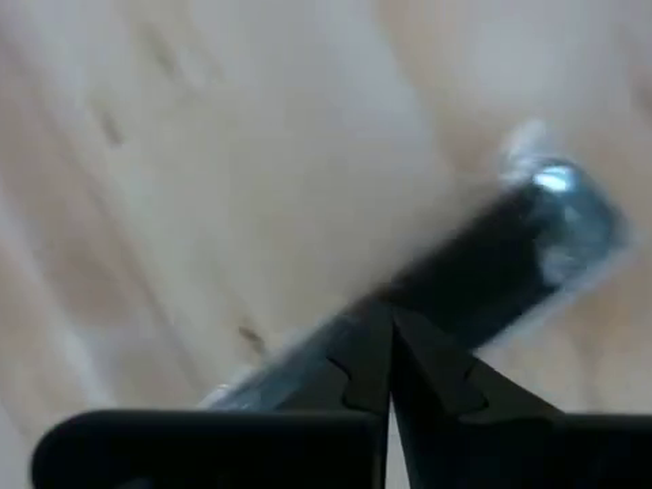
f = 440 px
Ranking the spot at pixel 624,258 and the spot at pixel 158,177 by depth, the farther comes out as the spot at pixel 158,177.
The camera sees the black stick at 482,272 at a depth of 11.2 centimeters.
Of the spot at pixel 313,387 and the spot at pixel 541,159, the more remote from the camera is the spot at pixel 541,159.
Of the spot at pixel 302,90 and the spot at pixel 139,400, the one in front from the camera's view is the spot at pixel 302,90.
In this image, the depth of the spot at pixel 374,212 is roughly 11.8 centimeters.
